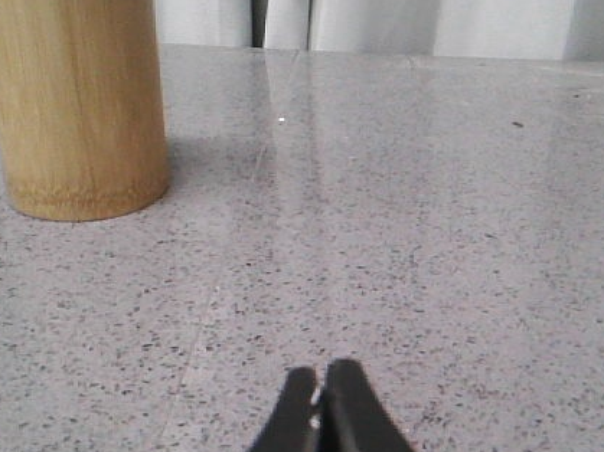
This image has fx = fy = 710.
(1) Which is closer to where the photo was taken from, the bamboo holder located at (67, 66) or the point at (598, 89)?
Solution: the bamboo holder located at (67, 66)
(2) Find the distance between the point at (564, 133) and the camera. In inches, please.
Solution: 18.5 inches
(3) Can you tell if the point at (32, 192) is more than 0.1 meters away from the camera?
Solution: yep
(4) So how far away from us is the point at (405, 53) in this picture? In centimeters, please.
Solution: 68.8 centimeters
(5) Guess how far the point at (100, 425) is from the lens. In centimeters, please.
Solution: 22.0 centimeters
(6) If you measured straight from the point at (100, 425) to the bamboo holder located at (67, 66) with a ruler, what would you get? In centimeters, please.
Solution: 15.0 centimeters
